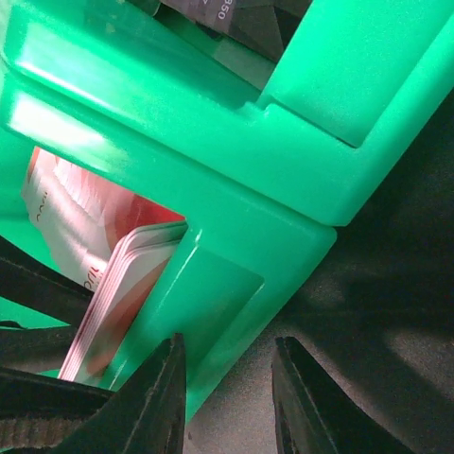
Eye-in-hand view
<question>Say how far the tool tip is from the dark card located at (237, 14). I need it in metres.</question>
<answer>0.101 m away.</answer>
